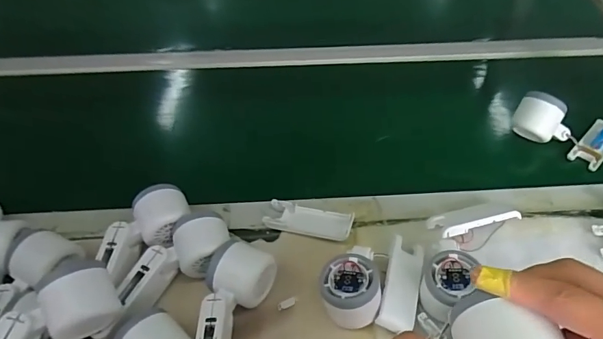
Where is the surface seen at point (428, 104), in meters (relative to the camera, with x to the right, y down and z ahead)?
(0.213, -0.108, 0.709)

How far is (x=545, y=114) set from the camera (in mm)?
560

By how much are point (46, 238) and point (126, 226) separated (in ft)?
0.245

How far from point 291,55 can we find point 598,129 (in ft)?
1.592

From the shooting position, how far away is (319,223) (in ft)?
1.654

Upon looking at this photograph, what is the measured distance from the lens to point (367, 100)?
703mm

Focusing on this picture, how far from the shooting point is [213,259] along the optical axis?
1.441ft

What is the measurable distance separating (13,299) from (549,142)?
0.673 metres

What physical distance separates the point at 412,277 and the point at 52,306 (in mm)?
335

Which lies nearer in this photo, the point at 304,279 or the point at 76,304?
the point at 76,304

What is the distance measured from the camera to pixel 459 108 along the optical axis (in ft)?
2.294

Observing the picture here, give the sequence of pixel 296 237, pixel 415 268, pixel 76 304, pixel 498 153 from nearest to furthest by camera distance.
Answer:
pixel 76 304 → pixel 415 268 → pixel 296 237 → pixel 498 153

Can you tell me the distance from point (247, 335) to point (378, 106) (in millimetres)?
421

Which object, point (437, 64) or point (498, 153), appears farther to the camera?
point (437, 64)

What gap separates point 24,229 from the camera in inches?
19.02

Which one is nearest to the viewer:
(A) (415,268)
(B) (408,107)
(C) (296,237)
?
(A) (415,268)

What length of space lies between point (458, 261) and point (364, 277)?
3.83 inches

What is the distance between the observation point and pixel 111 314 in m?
0.408

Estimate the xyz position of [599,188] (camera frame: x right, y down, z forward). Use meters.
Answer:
(0.385, 0.025, 0.532)

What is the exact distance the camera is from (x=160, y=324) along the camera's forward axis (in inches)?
15.65

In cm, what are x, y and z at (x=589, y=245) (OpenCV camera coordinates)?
(32.8, 8.6, 46.6)

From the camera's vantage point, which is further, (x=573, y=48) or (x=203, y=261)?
(x=573, y=48)

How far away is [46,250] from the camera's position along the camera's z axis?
45.4cm
